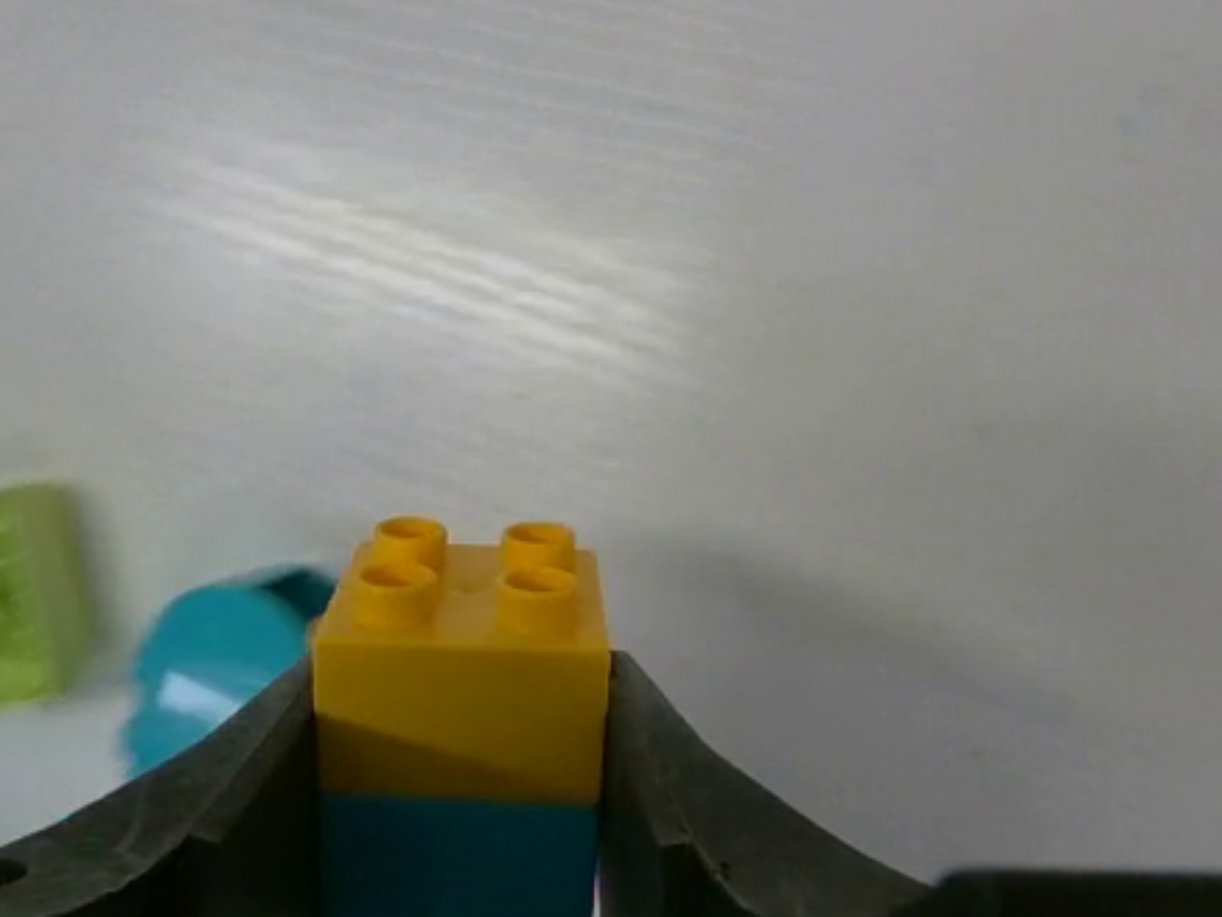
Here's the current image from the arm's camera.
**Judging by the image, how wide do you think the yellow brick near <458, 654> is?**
Approx. 1.2 inches

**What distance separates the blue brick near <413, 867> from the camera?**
Approx. 4.8 inches

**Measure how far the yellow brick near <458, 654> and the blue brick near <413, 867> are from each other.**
Approx. 1.0 inches

